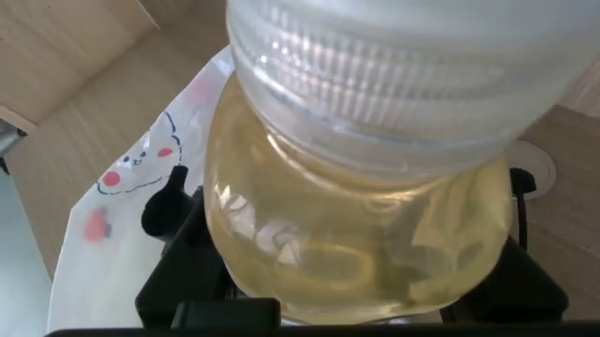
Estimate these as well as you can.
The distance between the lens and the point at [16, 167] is 18.2 in.
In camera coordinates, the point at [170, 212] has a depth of 7.1 in.
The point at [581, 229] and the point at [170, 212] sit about 11.8 in from each other.
